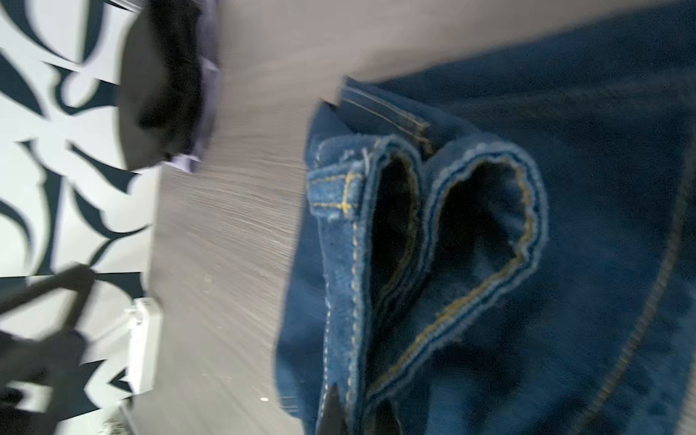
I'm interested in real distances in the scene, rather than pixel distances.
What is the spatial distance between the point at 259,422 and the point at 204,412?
0.141 m

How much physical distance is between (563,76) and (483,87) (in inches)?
1.69

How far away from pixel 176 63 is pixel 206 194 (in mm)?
166

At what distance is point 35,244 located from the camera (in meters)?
0.562

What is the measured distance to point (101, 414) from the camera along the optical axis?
0.660 m

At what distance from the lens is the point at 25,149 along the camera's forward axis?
1.757 ft

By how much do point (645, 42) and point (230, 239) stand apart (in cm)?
41.5

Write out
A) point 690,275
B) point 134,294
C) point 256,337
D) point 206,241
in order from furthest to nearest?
point 134,294, point 206,241, point 256,337, point 690,275

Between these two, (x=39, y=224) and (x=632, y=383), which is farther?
(x=39, y=224)

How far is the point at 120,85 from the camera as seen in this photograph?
1.637 ft

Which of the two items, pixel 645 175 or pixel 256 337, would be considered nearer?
pixel 645 175

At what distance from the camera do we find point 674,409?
123mm

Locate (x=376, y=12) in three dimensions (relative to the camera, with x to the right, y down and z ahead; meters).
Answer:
(0.025, -0.164, 0.269)

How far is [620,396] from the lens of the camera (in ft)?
0.421

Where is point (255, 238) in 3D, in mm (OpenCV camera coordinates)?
(-108, 24, 376)

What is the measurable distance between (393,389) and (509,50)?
7.45 inches

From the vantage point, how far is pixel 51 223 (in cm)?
57.1

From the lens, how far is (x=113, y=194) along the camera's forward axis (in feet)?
2.040

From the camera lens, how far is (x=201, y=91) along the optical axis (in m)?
0.452

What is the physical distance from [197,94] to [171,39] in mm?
68

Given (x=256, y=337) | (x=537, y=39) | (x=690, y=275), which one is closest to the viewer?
(x=690, y=275)

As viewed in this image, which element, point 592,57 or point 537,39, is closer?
point 592,57

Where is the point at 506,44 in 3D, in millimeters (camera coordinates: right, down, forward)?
(98, -99, 187)
